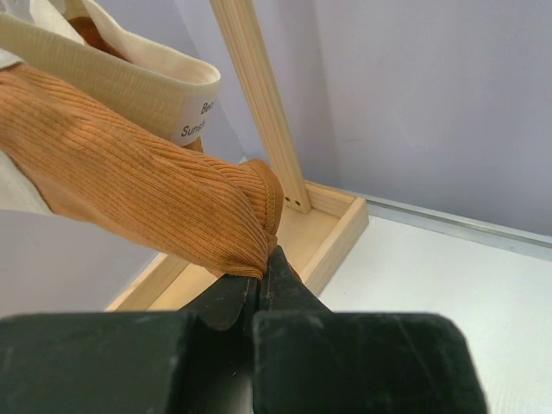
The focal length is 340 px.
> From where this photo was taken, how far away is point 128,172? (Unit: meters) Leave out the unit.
0.102
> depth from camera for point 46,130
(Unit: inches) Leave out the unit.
3.7
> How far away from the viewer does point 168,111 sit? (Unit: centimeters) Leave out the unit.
13.7
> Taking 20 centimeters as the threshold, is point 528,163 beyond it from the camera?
yes
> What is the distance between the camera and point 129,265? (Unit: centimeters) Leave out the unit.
56.7
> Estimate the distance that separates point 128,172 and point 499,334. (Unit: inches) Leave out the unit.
16.4
